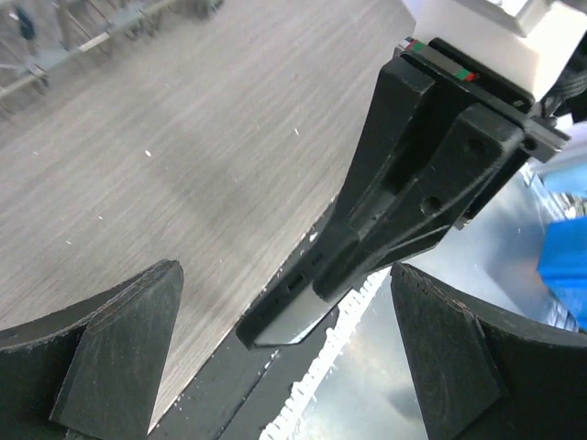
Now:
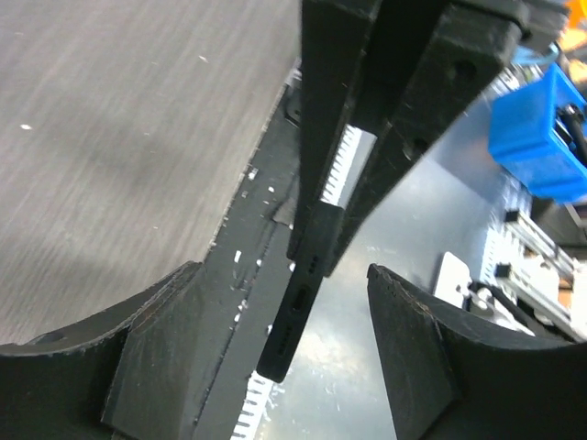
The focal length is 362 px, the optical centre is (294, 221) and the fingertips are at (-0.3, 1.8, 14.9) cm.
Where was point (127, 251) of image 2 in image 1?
[192, 275]
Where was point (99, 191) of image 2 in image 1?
[185, 217]
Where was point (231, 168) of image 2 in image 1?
[296, 226]
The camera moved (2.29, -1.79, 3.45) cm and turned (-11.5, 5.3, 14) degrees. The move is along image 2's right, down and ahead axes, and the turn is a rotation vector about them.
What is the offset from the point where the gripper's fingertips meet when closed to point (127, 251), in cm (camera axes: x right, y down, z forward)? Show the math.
In image 1: (192, 275)
Lens distortion: small
With the camera's turn undone = (192, 275) rotated by (11.5, -5.3, -14) degrees = (165, 231)
Parallax in x = 165 - 127 = 38 px
Pixels from centre = 165 - 294 = -129 px
Depth = (focal length · move right - pixels from centre · move ahead) / parallax = (362 · 2.29 - (-129) · 3.45) / 38 = (828.98 - (-445.05)) / 38 = 1274.03 / 38 = 33.5 cm
Right of the camera = (x - centre x) · depth / focal length = (127 - 294) · 33.5 / 362 = -15.5 cm
Down from the camera = (y - centre y) · depth / focal length = (251 - 221) · 33.5 / 362 = 2.8 cm
From the fingertips = (right, down, depth) - fingertips = (-15.5, 2.8, 33.5) - (-0.3, 1.8, 14.9) = (-15.2, 1.0, 18.6) cm
Would closing now pinch that exact spot? no
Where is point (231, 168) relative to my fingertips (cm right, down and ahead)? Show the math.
In image 1: (296, 226)
Lens distortion: small
With the camera's turn undone = (296, 226) rotated by (11.5, -5.3, -14) degrees = (255, 157)
Parallax in x = 255 - 231 = 24 px
Pixels from centre = 255 - 294 = -39 px
Depth = (focal length · move right - pixels from centre · move ahead) / parallax = (362 · 2.29 - (-39) · 3.45) / 24 = (828.98 - (-134.55)) / 24 = 963.53 / 24 = 40.1 cm
Right of the camera = (x - centre x) · depth / focal length = (231 - 294) · 40.1 / 362 = -7.0 cm
Down from the camera = (y - centre y) · depth / focal length = (168 - 221) · 40.1 / 362 = -5.9 cm
From the fingertips = (right, down, depth) - fingertips = (-7.0, -5.9, 40.1) - (-0.3, 1.8, 14.9) = (-6.7, -7.7, 25.2) cm
Would closing now pinch that exact spot? no
